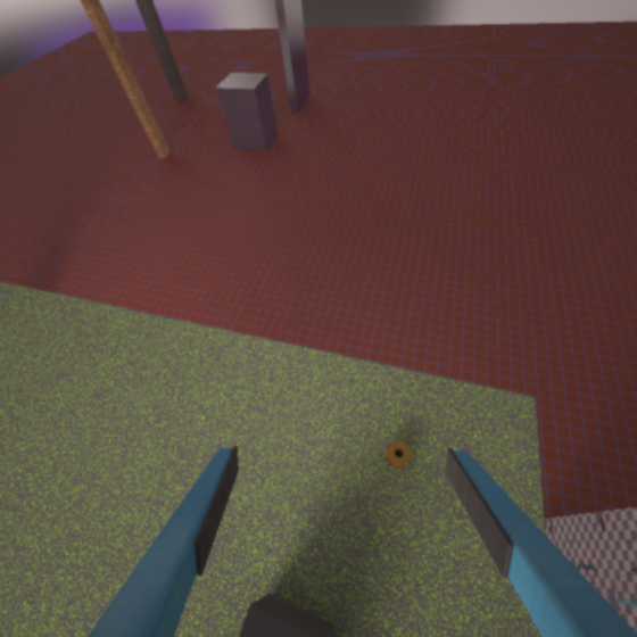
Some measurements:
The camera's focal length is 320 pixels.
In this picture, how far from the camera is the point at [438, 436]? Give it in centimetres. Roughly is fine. About 34 centimetres
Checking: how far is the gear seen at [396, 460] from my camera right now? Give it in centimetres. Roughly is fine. About 32 centimetres
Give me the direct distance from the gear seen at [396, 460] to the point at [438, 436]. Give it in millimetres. About 57 millimetres
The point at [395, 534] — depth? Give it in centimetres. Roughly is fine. About 30 centimetres
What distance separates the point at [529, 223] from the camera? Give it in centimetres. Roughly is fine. About 155 centimetres
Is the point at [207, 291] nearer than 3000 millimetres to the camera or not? Yes
